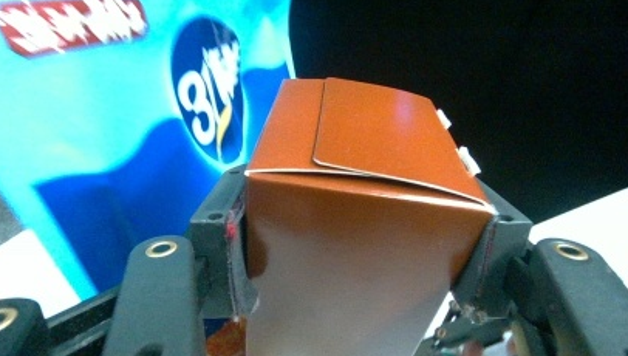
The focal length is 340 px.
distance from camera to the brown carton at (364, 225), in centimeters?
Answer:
7.7 cm
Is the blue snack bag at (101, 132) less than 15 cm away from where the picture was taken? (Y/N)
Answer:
Y
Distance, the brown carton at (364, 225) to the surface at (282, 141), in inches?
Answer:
1.2 in
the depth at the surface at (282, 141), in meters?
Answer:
0.088 m
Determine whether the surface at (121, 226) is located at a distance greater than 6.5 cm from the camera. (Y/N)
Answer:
Y
